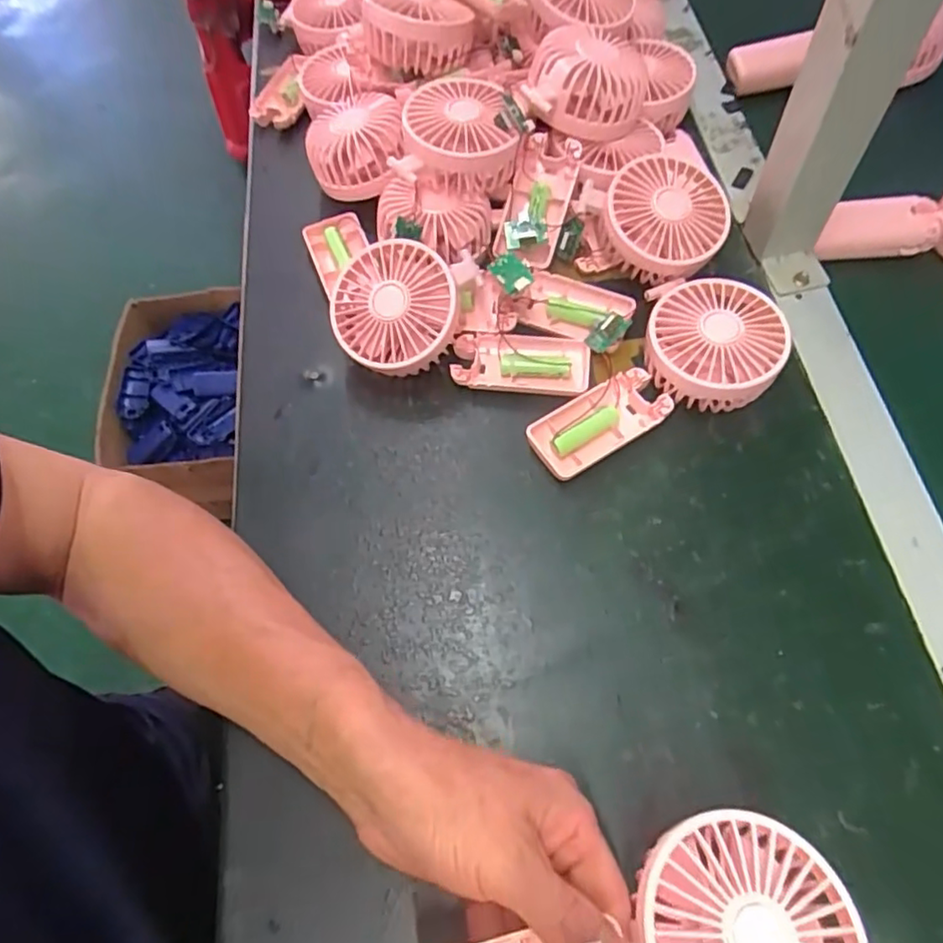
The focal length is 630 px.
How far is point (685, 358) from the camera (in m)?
0.402
